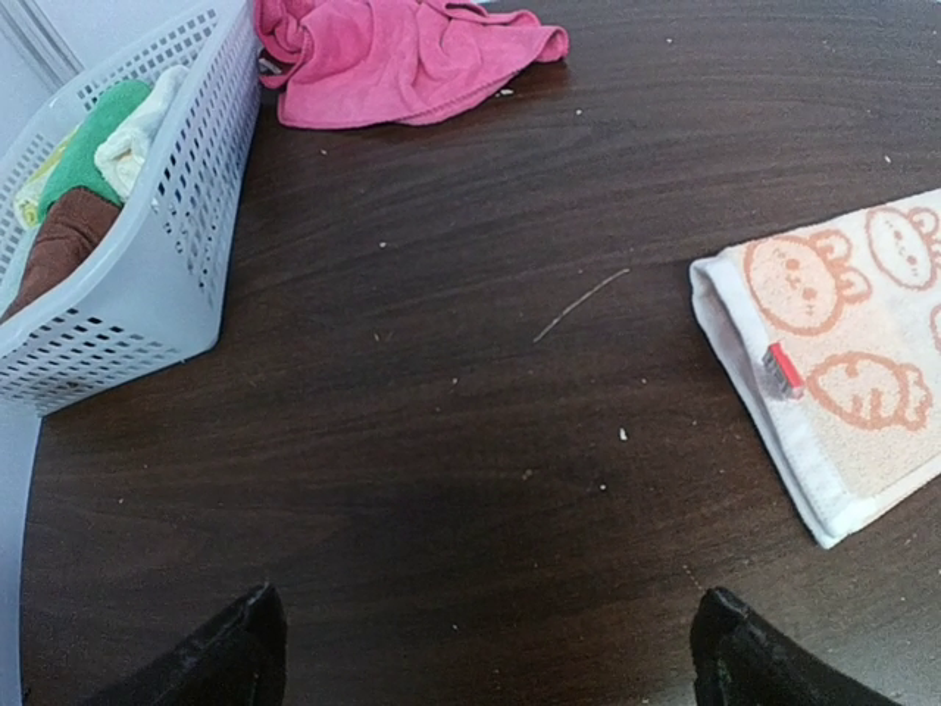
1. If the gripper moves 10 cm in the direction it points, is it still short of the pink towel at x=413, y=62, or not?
Yep.
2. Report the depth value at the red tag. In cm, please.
Estimated at 15.8 cm.
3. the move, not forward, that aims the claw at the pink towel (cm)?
5.2 cm left and 15.7 cm up, roughly.
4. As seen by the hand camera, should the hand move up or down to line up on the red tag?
Up, in the image.
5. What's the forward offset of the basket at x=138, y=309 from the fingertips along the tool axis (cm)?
The basket: 10.8 cm.
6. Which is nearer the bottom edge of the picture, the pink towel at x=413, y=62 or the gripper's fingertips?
The gripper's fingertips are nearer the bottom of the picture than the pink towel at x=413, y=62.
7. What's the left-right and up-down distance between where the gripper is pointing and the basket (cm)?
Just 15.1 cm left and 3.6 cm up.
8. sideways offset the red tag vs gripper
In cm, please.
For the red tag: 10.7 cm right.
